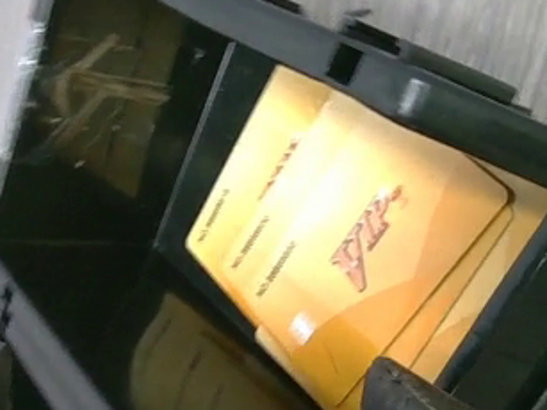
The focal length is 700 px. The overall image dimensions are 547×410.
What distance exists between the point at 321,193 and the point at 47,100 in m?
0.094

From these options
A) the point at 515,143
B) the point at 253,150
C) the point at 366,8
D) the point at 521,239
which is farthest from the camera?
the point at 253,150

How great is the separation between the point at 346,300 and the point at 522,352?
2.86 inches

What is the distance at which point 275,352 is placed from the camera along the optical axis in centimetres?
23.6

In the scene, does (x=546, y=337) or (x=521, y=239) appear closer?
(x=546, y=337)

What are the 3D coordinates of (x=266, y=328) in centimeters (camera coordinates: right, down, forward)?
(-0.3, 4.3, 24.0)

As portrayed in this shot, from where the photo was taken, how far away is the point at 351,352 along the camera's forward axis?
21.7cm

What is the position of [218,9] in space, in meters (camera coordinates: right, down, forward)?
(-0.013, -0.043, 0.161)

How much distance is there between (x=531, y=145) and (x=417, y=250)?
7.7cm

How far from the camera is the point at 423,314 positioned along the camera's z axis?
20.3 centimetres

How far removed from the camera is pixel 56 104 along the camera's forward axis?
0.229 meters

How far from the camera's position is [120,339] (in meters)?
0.217

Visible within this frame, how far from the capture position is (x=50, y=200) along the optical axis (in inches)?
9.62

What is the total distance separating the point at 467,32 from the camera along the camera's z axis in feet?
0.684

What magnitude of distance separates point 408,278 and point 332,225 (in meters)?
0.032

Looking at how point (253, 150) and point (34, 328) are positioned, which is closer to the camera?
point (34, 328)

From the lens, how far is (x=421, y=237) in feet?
0.675

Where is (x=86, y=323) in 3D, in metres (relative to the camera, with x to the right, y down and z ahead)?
(-0.060, 0.038, 0.216)

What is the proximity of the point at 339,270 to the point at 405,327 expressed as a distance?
29 mm

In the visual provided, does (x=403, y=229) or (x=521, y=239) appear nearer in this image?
(x=521, y=239)

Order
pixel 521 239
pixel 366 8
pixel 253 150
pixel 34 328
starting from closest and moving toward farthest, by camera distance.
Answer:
pixel 521 239 < pixel 34 328 < pixel 366 8 < pixel 253 150

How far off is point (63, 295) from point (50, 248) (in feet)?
0.099

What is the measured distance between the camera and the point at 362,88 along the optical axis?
0.444 ft
